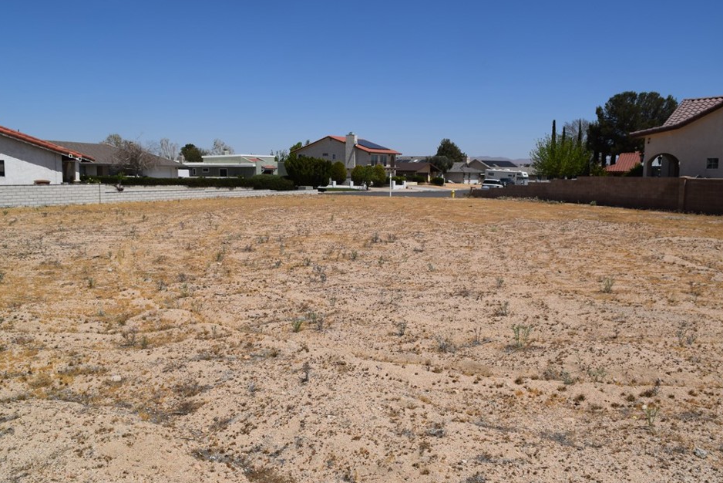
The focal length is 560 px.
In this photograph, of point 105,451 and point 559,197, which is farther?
point 559,197

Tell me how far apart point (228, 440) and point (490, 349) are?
3.77 meters

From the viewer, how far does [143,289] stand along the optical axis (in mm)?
10557

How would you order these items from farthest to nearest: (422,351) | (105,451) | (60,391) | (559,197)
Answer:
(559,197) → (422,351) → (60,391) → (105,451)

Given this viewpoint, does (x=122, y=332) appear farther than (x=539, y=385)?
Yes

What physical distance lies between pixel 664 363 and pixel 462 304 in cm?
339

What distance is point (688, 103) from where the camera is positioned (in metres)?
35.0

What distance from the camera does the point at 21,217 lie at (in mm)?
22365

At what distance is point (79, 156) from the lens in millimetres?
40498

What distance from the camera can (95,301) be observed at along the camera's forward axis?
378 inches

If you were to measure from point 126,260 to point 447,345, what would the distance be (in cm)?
901

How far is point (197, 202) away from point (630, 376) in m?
30.0

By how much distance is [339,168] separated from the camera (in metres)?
66.8

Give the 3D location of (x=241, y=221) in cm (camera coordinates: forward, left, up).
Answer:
(2208, 478, 78)

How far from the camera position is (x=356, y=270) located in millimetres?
12500

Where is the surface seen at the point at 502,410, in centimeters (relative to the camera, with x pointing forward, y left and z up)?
(583, -147, -176)

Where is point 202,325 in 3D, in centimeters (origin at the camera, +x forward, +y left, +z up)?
(837, 241, -128)

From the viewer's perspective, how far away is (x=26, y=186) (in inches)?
1086

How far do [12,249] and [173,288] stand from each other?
21.5ft

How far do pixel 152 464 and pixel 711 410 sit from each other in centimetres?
544

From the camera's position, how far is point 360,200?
36.6 m

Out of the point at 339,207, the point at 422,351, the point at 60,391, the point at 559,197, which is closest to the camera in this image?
the point at 60,391

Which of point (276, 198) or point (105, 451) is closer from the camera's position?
point (105, 451)
